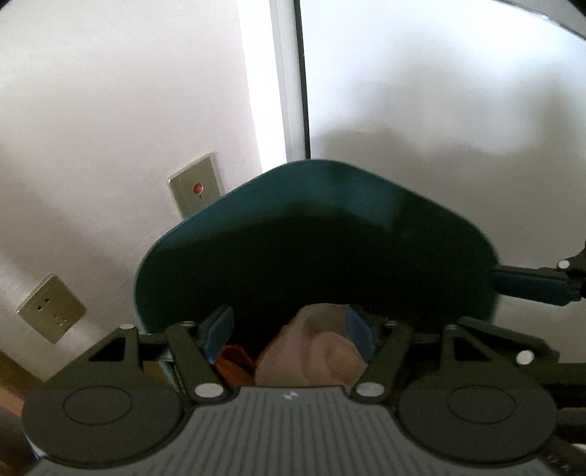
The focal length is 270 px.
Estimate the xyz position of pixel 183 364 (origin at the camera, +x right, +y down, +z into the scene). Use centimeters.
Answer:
(-3.2, 3.6, 7.1)

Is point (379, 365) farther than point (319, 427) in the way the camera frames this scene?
Yes

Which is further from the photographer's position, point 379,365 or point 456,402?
point 379,365

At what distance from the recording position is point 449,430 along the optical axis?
0.143 ft

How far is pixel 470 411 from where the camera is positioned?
0.047 metres

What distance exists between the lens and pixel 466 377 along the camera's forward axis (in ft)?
0.193

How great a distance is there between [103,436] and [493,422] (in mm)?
88

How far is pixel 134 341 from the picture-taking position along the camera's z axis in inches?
3.13

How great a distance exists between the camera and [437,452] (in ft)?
0.127

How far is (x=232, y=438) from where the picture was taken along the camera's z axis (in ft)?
0.155

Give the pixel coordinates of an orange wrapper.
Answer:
(234, 366)

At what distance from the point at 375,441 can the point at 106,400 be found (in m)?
0.065

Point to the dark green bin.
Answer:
(330,241)

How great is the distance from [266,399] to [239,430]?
0.038 ft

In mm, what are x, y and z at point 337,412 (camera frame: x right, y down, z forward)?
(11, 40, 55)

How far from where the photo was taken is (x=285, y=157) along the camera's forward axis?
0.488 m

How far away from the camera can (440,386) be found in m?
0.058

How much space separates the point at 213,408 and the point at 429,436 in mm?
50

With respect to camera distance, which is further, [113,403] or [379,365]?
[379,365]
